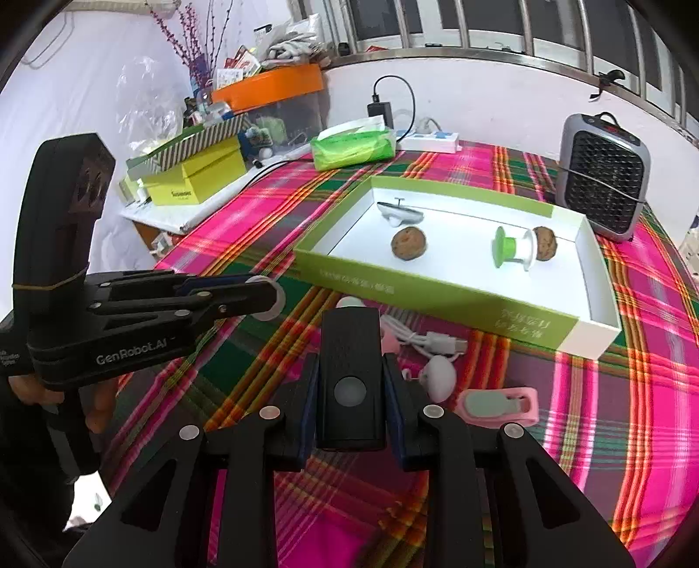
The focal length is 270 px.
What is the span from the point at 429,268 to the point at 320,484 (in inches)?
6.85

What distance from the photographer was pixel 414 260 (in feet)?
0.721

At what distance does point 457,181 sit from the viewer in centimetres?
31.7

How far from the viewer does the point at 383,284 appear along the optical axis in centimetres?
17.7

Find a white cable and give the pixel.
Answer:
(420, 340)

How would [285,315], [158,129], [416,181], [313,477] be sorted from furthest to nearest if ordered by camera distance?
[158,129], [416,181], [285,315], [313,477]

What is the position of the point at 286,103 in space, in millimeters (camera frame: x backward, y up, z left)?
(-494, 434, 139)

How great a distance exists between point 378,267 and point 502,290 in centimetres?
10.0

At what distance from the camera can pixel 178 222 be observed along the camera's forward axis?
410mm

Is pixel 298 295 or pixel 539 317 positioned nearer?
pixel 539 317

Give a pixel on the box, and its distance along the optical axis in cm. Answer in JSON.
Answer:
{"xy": [437, 308], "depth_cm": 16.9}

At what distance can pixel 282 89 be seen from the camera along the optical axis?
447 mm

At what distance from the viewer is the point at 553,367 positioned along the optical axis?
0.132m

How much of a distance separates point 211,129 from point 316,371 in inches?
19.96

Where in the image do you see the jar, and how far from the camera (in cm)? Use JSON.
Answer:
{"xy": [279, 292], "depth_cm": 16.4}

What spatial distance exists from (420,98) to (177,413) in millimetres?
683

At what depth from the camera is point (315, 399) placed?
94 mm

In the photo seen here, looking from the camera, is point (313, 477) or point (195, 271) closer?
point (313, 477)

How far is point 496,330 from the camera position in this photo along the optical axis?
6.06 inches

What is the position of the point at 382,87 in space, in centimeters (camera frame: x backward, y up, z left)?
(-49.6, 48.8, -8.4)

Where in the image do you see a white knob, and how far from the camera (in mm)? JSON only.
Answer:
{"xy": [437, 376], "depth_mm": 126}
